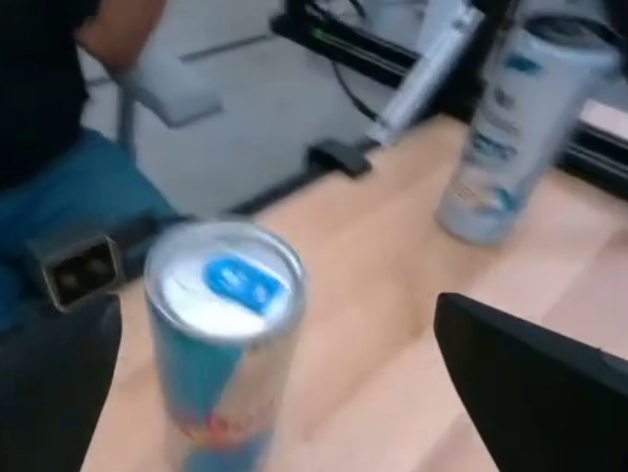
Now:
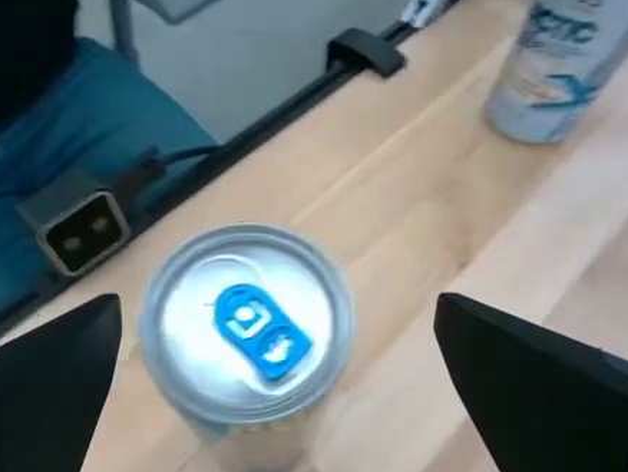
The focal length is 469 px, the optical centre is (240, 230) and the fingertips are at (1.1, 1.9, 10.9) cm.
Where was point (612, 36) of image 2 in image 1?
[530, 158]
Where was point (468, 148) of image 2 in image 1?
[421, 241]
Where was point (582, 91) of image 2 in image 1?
[511, 201]
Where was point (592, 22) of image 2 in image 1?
[515, 146]
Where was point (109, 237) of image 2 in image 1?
[102, 279]
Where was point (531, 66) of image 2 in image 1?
[470, 178]
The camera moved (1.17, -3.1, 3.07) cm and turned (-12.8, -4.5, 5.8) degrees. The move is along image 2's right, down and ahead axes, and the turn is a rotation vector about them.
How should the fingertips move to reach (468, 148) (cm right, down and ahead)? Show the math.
Match in image 1: (421, 241)
Lens distortion: small
Corrected for the turn = (421, 241) rotated by (12.8, 4.5, -5.8) degrees = (465, 112)
Shift in y = 112 - 148 = -36 px
Pixels from centre = 112 - 230 = -118 px
Depth = (focal length × move down - pixels from centre × move ahead) / shift = (469 × (-3.1) - (-118) × 3.07) / (-36) = (-1453.9 - (-362.26)) / (-36) = -1091.64 / (-36) = 30.3 cm
Right of the camera ≈ 14.9 cm
Down from the camera ≈ -5.4 cm
Offset = (right, down, depth) - fingertips = (14.9, -5.4, 30.3) - (1.1, 1.9, 10.9) = (13.8, -7.3, 19.4) cm
Between the fingers? no
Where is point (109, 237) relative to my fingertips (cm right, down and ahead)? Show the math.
Match in image 1: (102, 279)
Lens distortion: small
Corrected for the turn = (102, 279) rotated by (12.8, 4.5, -5.8) degrees = (142, 186)
Shift in y = 186 - 237 = -51 px
Pixels from centre = 186 - 230 = -44 px
Depth = (focal length × move down - pixels from centre × move ahead) / shift = (469 × (-3.1) - (-44) × 3.07) / (-51) = (-1453.9 - (-135.08)) / (-51) = -1318.82 / (-51) = 25.9 cm
Right of the camera = (x - centre x) × depth / focal length = (109 - 240) × 25.9 / 469 = -7.2 cm
Down from the camera = (y - centre y) × depth / focal length = (237 - 230) × 25.9 / 469 = 0.4 cm
Offset = (right, down, depth) - fingertips = (-7.2, 0.4, 25.9) - (1.1, 1.9, 10.9) = (-8.3, -1.5, 15.0) cm
Between the fingers? no
